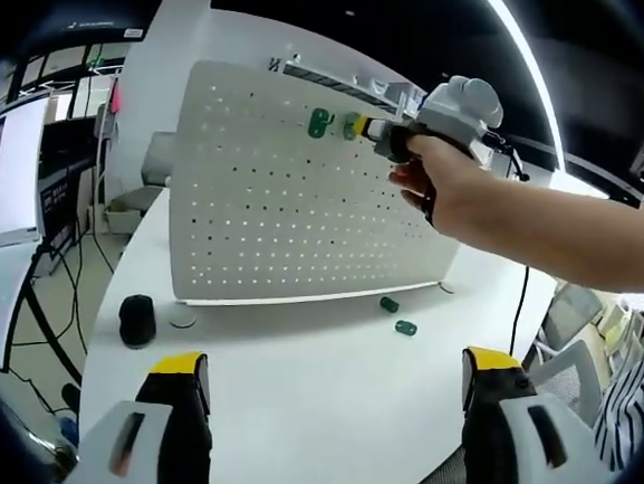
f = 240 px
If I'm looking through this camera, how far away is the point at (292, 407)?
24.0 centimetres

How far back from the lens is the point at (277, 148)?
30.5 centimetres

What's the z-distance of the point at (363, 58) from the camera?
244.3 centimetres

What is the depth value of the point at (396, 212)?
45.1 centimetres

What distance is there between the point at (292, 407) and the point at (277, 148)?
34.1 centimetres

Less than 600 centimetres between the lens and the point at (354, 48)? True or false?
True

